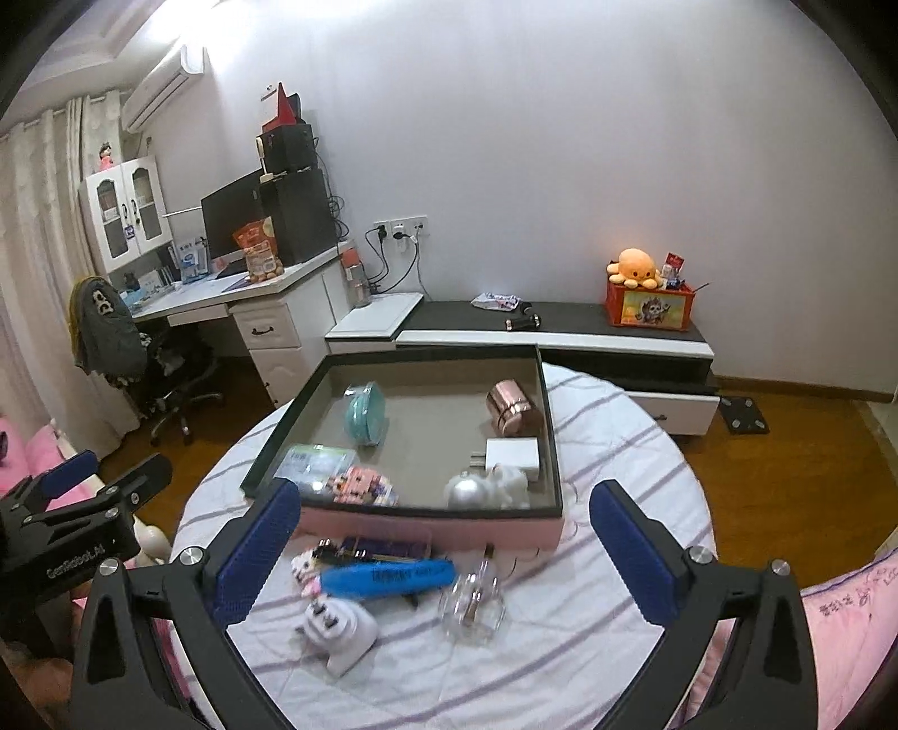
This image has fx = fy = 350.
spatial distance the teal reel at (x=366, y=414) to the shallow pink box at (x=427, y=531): 15.0 cm
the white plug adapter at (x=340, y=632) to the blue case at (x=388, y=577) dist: 5.9 cm
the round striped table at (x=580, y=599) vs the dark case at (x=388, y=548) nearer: the round striped table
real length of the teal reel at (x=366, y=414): 6.8 cm
